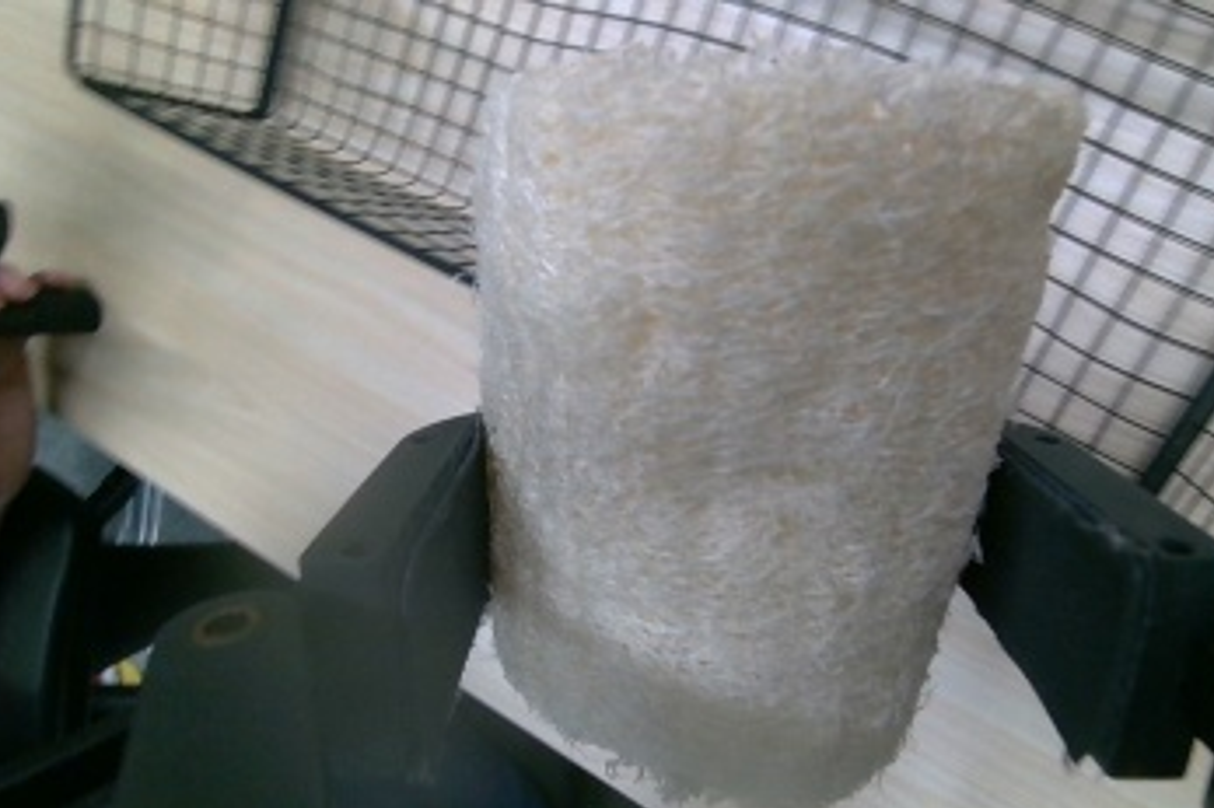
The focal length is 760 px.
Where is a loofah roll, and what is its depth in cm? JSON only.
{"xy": [757, 435], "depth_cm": 7.0}
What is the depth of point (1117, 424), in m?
0.228
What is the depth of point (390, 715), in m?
0.069
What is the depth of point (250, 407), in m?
0.359
